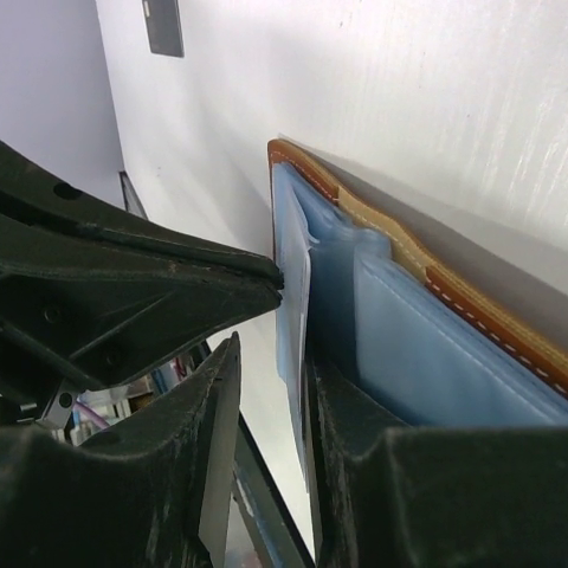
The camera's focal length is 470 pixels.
Depth-wise, along the approach, the thin grey credit card lies in front of the fingers by 210 millimeters.
For alignment with the thin grey credit card, the direction of travel is left.
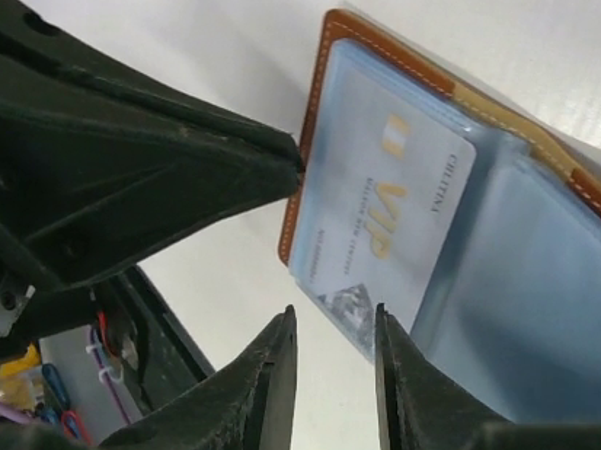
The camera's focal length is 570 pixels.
Depth-wise, along the approach, the wallet lies in front of the fingers by 28 millimeters.
For alignment with the wallet, the direction of travel is right.
